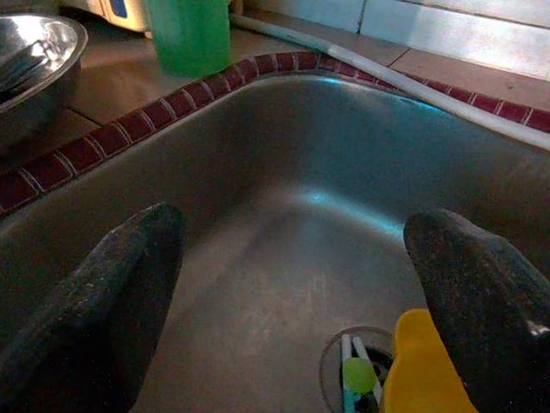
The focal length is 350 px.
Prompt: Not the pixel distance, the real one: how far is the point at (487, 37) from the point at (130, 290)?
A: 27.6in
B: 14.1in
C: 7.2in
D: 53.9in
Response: B

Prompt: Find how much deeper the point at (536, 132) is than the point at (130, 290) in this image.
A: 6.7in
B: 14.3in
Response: A

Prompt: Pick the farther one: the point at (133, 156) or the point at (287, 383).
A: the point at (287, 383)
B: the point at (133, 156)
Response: A

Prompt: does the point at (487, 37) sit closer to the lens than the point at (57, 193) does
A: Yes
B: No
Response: B

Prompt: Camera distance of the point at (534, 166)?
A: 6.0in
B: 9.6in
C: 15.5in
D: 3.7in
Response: B

